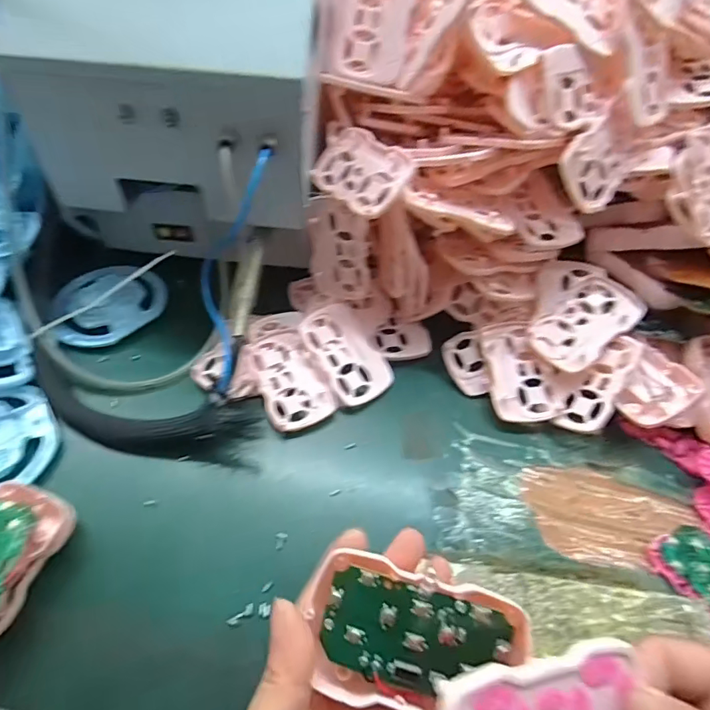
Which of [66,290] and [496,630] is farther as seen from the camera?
[66,290]

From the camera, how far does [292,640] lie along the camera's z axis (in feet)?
0.599

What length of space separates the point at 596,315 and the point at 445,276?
0.129 meters

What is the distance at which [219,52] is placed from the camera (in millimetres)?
308

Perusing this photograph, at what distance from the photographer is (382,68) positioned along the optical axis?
371 mm

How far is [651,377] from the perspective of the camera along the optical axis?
1.274 feet

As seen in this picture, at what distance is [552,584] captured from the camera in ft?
1.033

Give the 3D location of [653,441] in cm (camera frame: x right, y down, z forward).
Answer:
(24.6, 7.2, 41.3)

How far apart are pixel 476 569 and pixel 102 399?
0.314m

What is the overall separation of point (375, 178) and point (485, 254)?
0.126m

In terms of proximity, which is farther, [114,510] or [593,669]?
[114,510]

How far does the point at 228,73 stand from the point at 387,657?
34.0cm

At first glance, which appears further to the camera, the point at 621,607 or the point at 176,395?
the point at 176,395

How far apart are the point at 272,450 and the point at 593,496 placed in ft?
0.827

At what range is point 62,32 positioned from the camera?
0.294 meters

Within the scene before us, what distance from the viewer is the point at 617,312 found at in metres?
0.411

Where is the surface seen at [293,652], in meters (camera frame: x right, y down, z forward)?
(-0.024, 0.112, 0.181)

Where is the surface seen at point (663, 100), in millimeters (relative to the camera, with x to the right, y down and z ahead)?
(230, -191, 371)

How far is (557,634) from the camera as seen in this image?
298mm

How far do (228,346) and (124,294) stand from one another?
0.159 m

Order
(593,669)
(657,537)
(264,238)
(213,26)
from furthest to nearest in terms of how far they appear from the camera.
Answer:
(264,238) > (657,537) > (213,26) > (593,669)

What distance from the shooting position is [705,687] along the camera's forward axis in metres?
0.201

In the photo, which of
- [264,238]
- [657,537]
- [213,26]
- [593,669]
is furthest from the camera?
[264,238]
